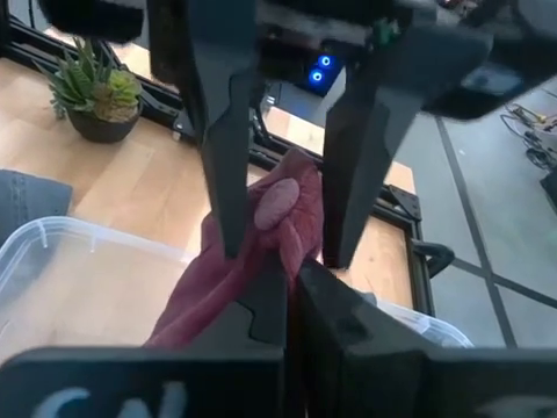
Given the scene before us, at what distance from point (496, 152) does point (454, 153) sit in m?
0.570

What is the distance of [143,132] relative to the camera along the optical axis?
0.558 metres

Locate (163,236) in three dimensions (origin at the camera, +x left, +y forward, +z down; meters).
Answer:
(0.144, 0.463, 0.034)

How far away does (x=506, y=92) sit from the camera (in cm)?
16.4

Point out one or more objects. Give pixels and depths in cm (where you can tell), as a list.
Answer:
- bin [46, 237]: 25.7 cm
- red hat [250, 261]

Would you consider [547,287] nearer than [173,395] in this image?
No

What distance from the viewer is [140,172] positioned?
51.0cm

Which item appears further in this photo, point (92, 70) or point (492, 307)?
point (492, 307)

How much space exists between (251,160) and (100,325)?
13.61 inches

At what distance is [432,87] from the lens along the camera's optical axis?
0.128 metres

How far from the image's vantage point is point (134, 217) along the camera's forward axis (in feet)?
1.516

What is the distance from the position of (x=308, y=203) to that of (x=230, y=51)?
5.1cm

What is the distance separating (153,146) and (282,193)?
18.91 inches

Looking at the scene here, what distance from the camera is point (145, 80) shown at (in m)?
0.606

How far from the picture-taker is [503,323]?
1.983 m

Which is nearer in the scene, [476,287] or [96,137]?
[96,137]

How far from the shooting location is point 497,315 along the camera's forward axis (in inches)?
78.79

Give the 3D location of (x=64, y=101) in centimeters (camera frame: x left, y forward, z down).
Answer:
(26.5, 44.6, -13.3)
